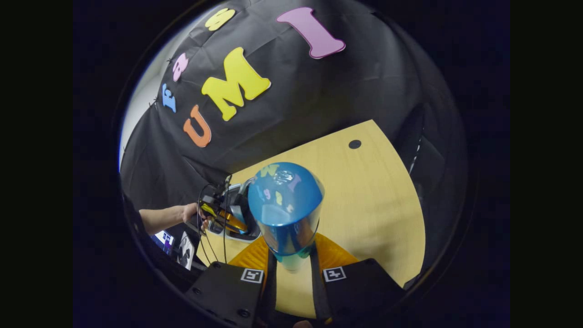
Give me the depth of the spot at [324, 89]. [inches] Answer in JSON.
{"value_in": 20.8}
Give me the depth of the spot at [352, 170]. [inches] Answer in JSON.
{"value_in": 19.7}
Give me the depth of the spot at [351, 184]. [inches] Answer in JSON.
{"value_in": 18.4}
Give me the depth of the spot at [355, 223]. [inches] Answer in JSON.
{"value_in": 15.0}
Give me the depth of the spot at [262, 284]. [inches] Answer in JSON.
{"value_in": 2.3}
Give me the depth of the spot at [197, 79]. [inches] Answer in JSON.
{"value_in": 18.5}
